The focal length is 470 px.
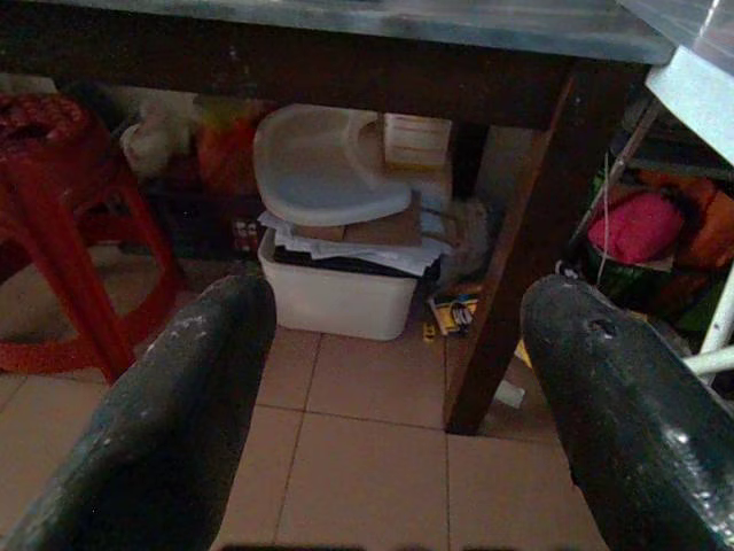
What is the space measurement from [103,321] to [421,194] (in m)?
0.640

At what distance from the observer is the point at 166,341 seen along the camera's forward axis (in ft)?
0.228

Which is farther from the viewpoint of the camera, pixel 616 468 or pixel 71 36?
pixel 71 36

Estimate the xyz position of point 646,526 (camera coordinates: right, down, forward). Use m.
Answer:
(0.034, 0.032, 0.060)

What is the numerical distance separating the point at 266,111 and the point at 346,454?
0.659 m

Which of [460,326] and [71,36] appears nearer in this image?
[71,36]

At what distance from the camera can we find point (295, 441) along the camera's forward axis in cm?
85.6

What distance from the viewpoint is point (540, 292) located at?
0.319ft

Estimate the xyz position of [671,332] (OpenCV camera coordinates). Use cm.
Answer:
(50.7, 9.6, 80.0)

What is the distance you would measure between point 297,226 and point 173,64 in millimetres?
450

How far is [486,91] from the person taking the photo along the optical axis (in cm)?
43.8

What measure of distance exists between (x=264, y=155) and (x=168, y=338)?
877mm

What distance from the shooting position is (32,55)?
17.79 inches

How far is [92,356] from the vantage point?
0.847 meters

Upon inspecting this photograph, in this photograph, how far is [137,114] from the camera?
101.2 cm

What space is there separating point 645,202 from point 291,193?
2.193 feet

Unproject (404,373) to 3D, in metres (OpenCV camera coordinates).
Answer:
(0.062, 0.200, 0.964)

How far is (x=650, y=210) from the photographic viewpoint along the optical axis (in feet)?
2.890

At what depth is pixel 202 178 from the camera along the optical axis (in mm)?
1022

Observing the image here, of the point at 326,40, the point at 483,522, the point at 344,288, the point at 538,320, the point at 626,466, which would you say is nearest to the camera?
the point at 626,466

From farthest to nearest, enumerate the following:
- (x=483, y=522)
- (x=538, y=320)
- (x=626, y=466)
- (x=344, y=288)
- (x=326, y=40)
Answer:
1. (x=344, y=288)
2. (x=483, y=522)
3. (x=326, y=40)
4. (x=538, y=320)
5. (x=626, y=466)

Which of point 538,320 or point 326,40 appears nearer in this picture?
point 538,320

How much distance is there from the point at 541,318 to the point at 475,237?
0.905m
